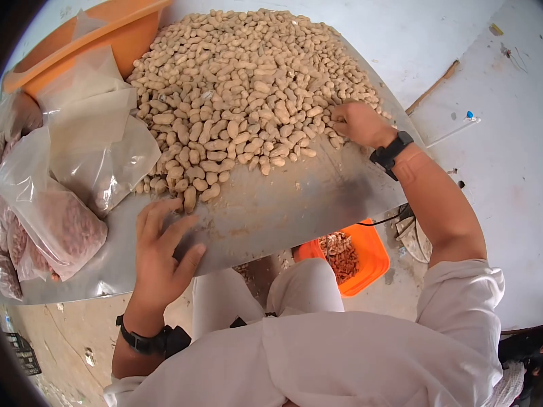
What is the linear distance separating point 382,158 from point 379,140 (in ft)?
0.10

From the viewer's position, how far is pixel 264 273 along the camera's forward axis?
3.367ft

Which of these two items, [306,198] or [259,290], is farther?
[259,290]

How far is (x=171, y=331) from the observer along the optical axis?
0.765ft

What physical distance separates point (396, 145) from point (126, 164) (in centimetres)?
41.6

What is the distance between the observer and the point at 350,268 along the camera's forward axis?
3.230ft

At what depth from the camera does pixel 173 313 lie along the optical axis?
826 millimetres

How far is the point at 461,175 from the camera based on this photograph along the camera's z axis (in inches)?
48.39

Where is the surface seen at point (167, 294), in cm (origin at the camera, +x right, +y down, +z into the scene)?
(-13.1, 11.1, 21.5)

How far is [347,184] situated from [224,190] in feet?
0.71

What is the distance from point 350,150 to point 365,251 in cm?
72.8

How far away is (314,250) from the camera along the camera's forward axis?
0.79 metres

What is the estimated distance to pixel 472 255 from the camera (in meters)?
0.17

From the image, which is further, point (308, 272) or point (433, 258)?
point (308, 272)

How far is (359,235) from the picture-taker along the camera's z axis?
3.160 ft

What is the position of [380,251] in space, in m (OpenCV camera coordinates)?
(0.493, 0.222, 0.841)

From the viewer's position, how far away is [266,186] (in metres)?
0.33

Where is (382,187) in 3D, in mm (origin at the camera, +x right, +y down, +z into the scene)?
(222, -32, 374)

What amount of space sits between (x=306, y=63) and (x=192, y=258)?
1.685ft

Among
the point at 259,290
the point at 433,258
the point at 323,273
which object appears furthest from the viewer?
the point at 259,290

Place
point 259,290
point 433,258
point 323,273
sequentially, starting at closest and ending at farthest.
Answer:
point 433,258 → point 323,273 → point 259,290

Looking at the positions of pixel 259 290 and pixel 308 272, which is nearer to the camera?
pixel 308 272

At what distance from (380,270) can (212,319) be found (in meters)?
0.76
